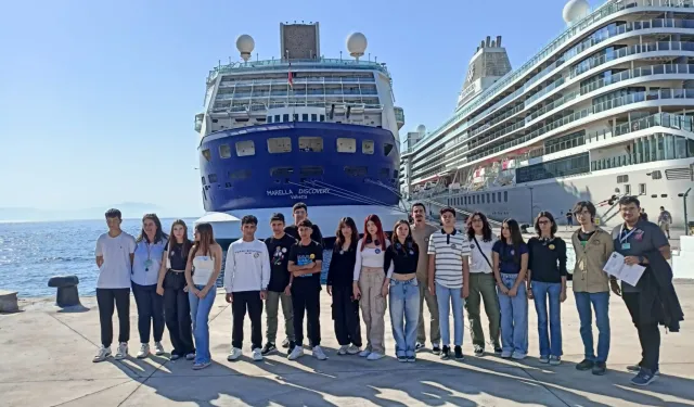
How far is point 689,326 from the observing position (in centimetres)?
662

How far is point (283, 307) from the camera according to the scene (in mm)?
6168

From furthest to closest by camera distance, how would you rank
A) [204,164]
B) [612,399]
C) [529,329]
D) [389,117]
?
1. [389,117]
2. [204,164]
3. [529,329]
4. [612,399]

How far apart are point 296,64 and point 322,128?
1169 centimetres

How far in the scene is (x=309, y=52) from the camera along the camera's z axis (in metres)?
38.4

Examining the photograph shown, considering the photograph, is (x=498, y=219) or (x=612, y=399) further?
(x=498, y=219)

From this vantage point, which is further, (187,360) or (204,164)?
(204,164)

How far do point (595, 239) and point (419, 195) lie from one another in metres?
67.5

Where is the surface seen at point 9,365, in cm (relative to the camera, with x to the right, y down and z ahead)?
(-339, 162, 545)

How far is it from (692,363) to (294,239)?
4.09m

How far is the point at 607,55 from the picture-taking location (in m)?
30.9

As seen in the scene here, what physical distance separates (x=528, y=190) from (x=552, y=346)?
36169 mm

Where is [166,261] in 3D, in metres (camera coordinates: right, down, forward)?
(-1.90, 0.60, 5.71)

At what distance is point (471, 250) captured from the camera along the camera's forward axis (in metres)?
5.78

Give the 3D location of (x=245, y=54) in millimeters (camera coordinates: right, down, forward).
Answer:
(-7162, -10493, 38344)

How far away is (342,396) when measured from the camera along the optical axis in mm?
4406

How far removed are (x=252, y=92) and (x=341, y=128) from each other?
10124mm

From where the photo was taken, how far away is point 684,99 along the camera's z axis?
2827 cm

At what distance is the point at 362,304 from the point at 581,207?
7.85 feet

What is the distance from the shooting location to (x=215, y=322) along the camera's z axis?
24.7 feet

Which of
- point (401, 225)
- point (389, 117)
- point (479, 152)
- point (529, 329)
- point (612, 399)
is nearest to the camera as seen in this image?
point (612, 399)

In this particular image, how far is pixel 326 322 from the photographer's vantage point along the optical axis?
733cm

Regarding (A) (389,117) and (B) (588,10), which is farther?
(B) (588,10)
